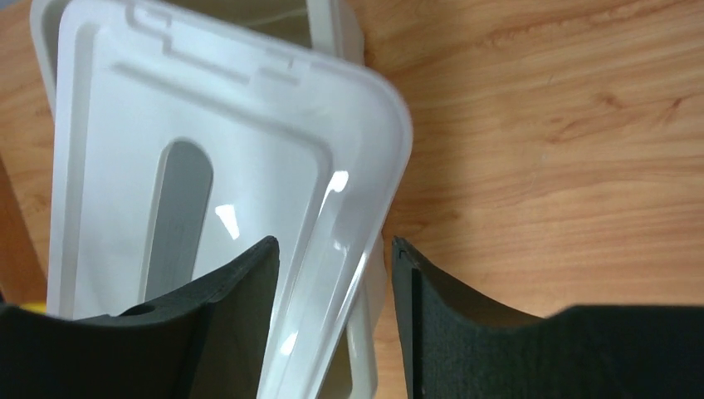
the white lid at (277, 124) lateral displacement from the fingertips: 3 cm to the left
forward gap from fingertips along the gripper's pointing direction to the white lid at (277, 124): 6 cm
